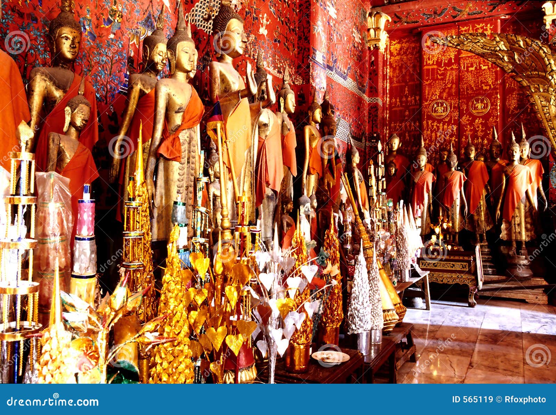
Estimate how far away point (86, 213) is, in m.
1.214
